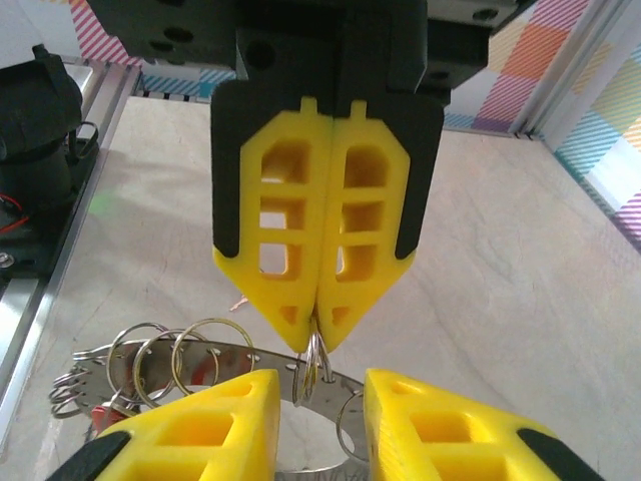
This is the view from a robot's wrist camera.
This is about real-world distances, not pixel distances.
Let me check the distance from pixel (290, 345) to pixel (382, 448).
Roughly 1.5in.

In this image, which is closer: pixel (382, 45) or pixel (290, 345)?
Pixel (382, 45) is closer.

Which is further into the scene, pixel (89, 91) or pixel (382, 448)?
Pixel (89, 91), I'd say.

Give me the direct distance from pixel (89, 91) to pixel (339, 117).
It's about 23.2in.

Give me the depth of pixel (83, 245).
Roughly 14.7in.

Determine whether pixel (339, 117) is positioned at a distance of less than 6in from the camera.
Yes.

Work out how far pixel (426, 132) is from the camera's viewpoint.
Depth: 3.6in.

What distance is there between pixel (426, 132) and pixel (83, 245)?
Around 14.8in, point to point.

